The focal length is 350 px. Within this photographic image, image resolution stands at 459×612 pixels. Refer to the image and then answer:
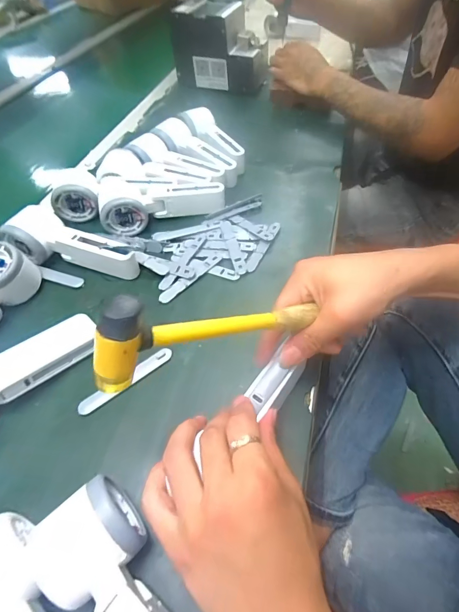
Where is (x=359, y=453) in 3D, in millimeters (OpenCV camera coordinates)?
(153, 166, 406)

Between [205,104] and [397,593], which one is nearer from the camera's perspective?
[397,593]

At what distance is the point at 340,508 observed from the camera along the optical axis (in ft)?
1.33

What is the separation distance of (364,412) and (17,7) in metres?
1.64

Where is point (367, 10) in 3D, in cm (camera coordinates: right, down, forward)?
(30.2, -64.7, 68.2)

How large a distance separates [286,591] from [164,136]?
0.56m

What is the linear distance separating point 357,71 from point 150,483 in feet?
4.83

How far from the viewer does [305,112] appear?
26.40 inches

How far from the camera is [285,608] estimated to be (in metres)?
0.20

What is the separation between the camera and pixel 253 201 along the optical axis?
0.51 metres

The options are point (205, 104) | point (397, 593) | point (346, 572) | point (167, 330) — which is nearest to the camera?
point (167, 330)

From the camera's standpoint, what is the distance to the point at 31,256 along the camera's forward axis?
0.46 meters

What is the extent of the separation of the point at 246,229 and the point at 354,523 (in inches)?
15.14

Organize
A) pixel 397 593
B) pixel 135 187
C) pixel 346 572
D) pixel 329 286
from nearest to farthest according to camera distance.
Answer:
pixel 329 286, pixel 397 593, pixel 346 572, pixel 135 187

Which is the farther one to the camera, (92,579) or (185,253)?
(185,253)

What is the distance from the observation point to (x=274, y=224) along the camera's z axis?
1.552ft

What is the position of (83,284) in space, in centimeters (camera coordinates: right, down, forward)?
(-17.2, -3.0, 44.6)

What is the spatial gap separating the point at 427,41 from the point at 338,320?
0.61 m

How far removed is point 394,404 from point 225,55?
0.74 meters

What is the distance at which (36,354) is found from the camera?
36.2 centimetres

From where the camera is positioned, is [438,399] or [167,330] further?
[438,399]

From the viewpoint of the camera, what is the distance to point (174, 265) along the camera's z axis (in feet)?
1.45

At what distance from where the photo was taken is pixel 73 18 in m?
1.34
